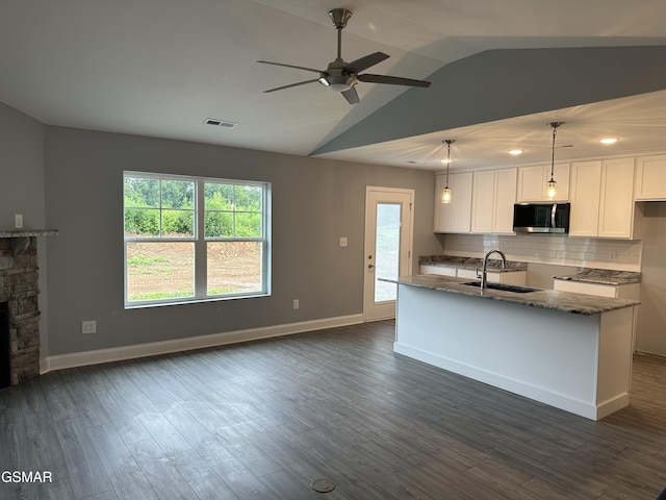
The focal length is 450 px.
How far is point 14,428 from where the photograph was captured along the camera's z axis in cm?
312

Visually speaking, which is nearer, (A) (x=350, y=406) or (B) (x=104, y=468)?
(B) (x=104, y=468)

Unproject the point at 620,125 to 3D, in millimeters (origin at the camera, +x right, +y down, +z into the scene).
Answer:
(2359, -1020, 3648)

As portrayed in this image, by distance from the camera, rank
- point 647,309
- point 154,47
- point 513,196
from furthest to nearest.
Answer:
point 513,196
point 647,309
point 154,47

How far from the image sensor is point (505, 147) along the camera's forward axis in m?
4.81

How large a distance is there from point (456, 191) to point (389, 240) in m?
1.30

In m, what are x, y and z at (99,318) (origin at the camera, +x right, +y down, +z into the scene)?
(-2.40, 0.70, 4.57)

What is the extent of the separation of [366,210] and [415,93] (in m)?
2.43

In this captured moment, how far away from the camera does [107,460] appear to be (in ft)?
8.95

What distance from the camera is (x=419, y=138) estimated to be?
444 cm

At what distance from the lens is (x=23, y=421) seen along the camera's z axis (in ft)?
10.6

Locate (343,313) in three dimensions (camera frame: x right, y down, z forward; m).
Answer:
(0.16, 0.91, 6.44)

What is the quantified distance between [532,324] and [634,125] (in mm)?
1826

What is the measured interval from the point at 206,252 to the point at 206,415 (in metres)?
2.29

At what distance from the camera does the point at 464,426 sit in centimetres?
329

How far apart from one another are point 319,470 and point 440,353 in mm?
2337

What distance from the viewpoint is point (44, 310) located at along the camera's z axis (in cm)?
426

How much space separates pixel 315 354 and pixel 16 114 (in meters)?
3.67

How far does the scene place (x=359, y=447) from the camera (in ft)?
9.67

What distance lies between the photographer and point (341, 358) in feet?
16.0

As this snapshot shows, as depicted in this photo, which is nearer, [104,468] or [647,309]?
[104,468]

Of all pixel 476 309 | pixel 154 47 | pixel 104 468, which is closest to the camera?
pixel 104 468

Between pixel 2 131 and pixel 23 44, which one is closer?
pixel 23 44
